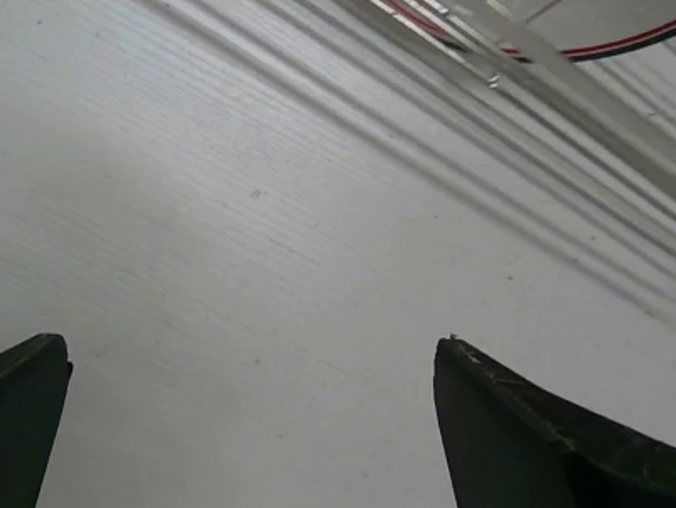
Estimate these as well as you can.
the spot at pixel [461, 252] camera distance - 36 cm
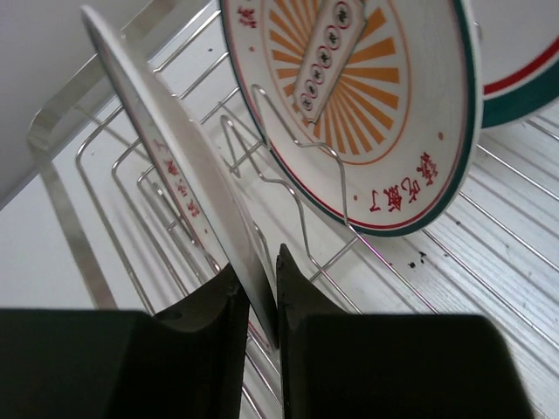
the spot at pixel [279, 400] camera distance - 22 cm
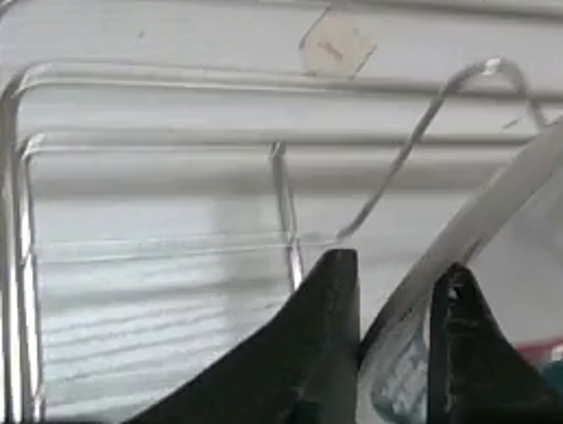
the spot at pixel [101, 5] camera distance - 26 cm
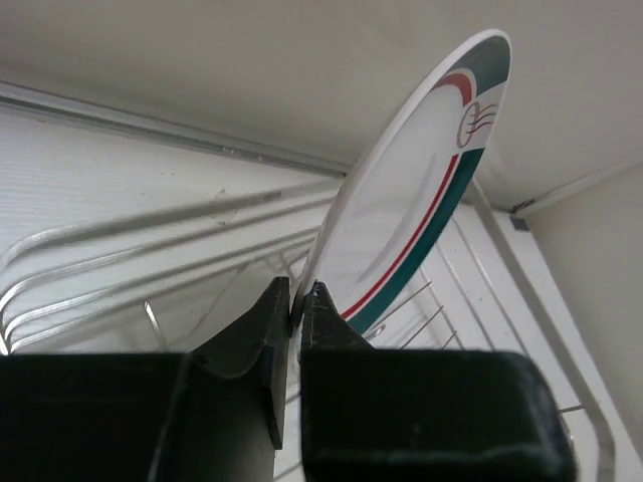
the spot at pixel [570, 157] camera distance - 69 cm
